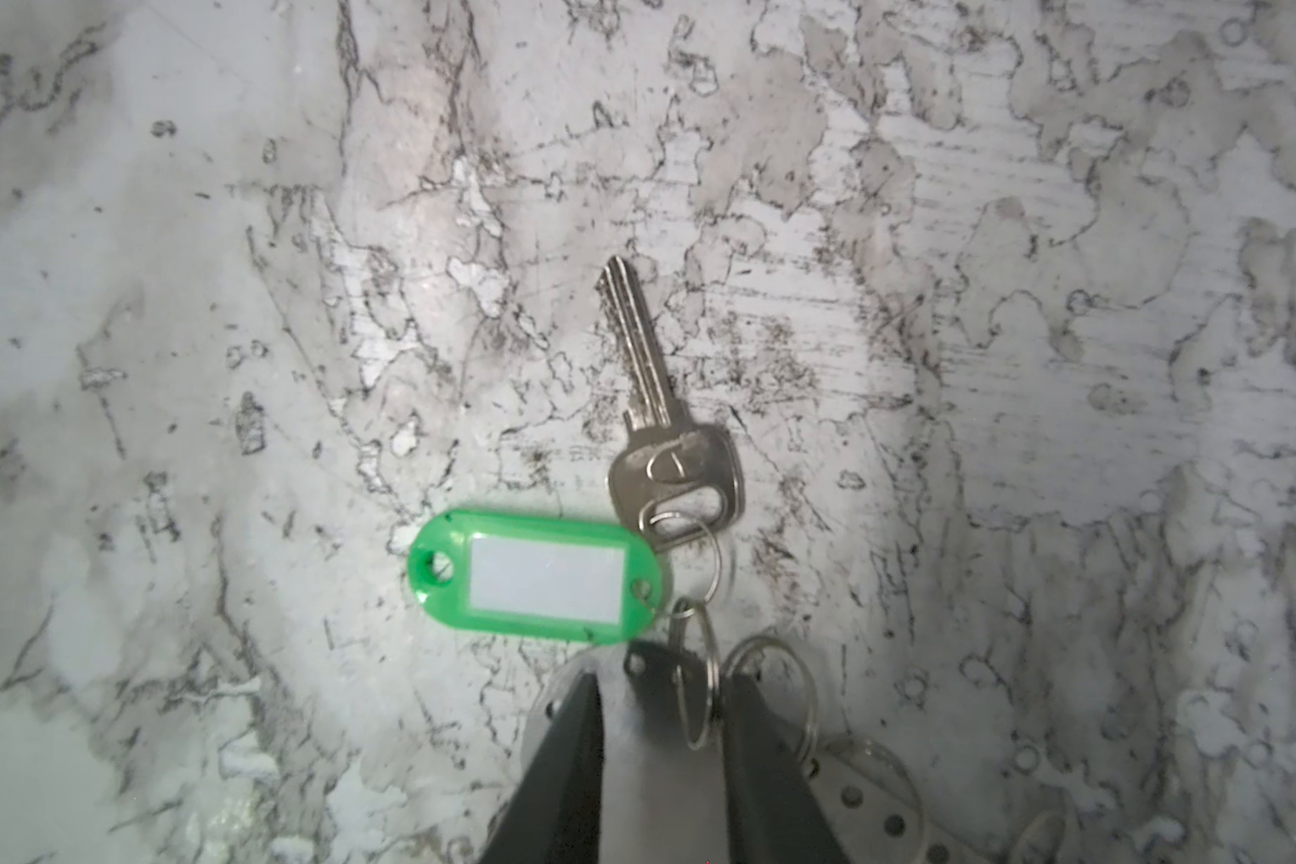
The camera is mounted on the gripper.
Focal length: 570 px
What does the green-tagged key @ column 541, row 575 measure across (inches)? 0.8
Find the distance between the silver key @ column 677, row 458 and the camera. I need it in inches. 4.4
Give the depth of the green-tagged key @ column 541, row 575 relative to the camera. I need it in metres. 0.109
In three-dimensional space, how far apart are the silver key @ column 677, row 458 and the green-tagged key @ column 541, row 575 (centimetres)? 3.3
